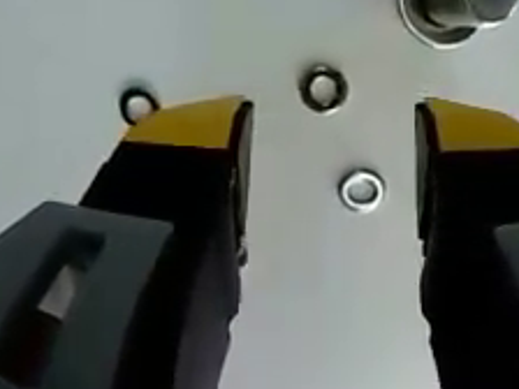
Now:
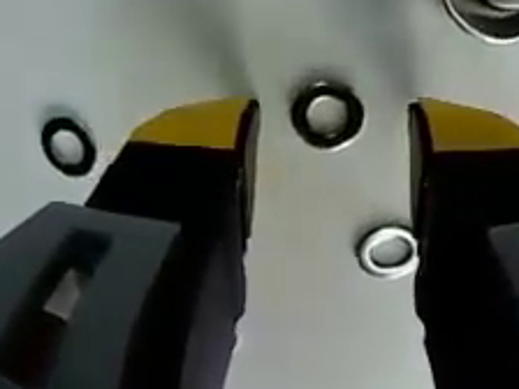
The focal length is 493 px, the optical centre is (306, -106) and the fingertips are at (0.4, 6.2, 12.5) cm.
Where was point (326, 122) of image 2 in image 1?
[323, 94]
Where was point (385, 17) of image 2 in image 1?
[365, 23]
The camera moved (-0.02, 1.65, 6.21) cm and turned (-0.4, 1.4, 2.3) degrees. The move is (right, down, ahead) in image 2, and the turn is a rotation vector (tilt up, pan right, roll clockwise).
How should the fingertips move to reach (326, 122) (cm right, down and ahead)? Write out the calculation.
Match in image 1: (323, 94)
Lens distortion: large, but it mostly cancels out here
Corrected for the turn = (323, 94) rotated by (0.4, -1.4, -2.3) degrees = (319, 89)
Shift in y = 89 - 122 = -33 px
Pixels from centre = 89 - (-106) = 195 px
Depth = (focal length × move down - pixels from centre × move ahead) / shift = (493 × 1.65 - 195 × 6.21) / (-33) = (813.45 - 1210.95) / (-33) = -397.5 / (-33) = 12.0 cm
Right of the camera ≈ 0.5 cm
Down from the camera ≈ 6.0 cm
Offset = (right, down, depth) - fingertips = (0.5, 6.0, 12.0) - (0.4, 6.2, 12.5) = (0.1, -0.2, -0.5) cm
Would the fingertips close on that exact spot? yes
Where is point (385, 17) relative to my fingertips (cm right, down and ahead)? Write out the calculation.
Match in image 1: (365, 23)
Lens distortion: small
Corrected for the turn = (365, 23) rotated by (0.4, -1.4, -2.3) degrees = (358, 17)
Shift in x = 358 - 385 = -27 px
Pixels from centre = 358 - 306 = 52 px
Depth = (focal length × move right - pixels from centre × move ahead) / shift = (493 × (-0.02) - 52 × 6.21) / (-27) = (-9.86 - 322.92) / (-27) = -332.78 / (-27) = 12.3 cm
Right of the camera ≈ 2.1 cm
Down from the camera ≈ 3.2 cm
Offset = (right, down, depth) - fingertips = (2.1, 3.2, 12.3) - (0.4, 6.2, 12.5) = (1.7, -3.0, -0.2) cm
Would the fingertips close on that exact spot? no
